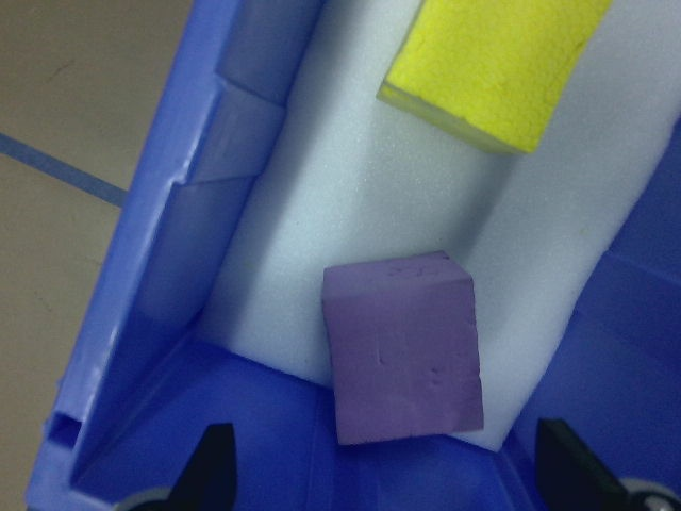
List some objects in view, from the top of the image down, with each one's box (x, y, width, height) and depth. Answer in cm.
white foam sheet: [199, 0, 482, 450], 23.6 cm
yellow foam block: [378, 0, 233, 152], 16.6 cm
blue plastic bin: [28, 0, 653, 511], 18.9 cm
purple foam cube: [322, 252, 161, 192], 18.7 cm

